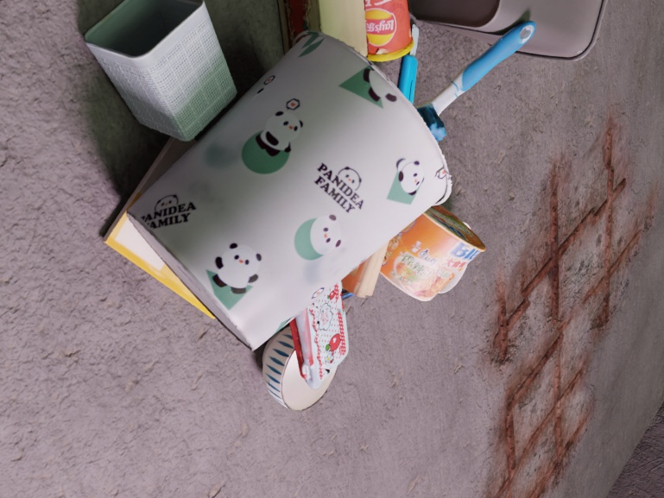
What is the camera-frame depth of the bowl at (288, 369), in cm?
105.2
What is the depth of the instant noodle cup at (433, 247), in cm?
113.2
